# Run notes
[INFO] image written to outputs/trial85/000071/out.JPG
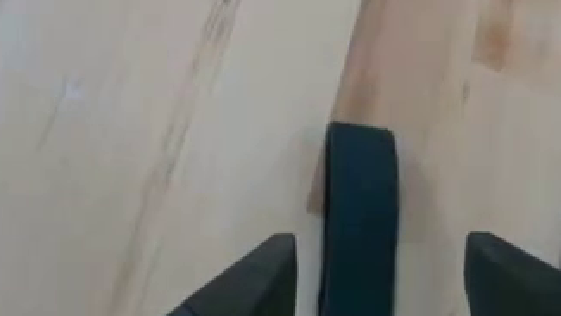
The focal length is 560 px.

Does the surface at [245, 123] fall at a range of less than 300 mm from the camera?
yes
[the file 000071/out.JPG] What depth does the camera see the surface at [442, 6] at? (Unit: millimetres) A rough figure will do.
roughly 192 mm
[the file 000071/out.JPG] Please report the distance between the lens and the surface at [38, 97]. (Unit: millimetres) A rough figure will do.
roughly 153 mm
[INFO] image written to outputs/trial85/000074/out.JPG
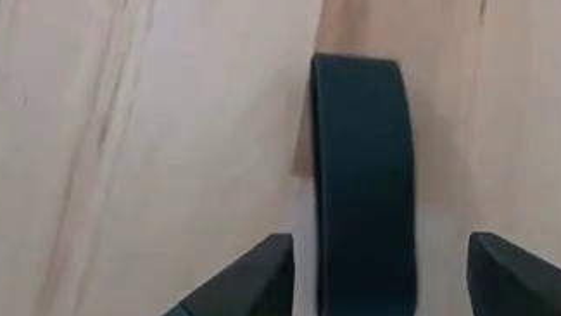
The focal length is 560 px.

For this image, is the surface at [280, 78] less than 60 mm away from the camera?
no
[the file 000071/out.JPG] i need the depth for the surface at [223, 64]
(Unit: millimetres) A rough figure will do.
roughly 168 mm
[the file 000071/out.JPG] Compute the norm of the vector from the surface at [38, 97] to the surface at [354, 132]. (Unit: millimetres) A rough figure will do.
roughly 86 mm
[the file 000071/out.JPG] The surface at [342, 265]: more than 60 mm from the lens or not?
yes
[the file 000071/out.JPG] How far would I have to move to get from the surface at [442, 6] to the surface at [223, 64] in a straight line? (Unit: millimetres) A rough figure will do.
roughly 82 mm
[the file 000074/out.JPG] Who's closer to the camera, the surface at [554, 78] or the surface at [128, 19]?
the surface at [128, 19]
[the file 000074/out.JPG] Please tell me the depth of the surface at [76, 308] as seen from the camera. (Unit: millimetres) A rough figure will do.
roughly 111 mm
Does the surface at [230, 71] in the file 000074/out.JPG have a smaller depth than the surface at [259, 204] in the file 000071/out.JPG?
yes
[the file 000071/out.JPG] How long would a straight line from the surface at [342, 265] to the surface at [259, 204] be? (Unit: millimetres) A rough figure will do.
roughly 30 mm
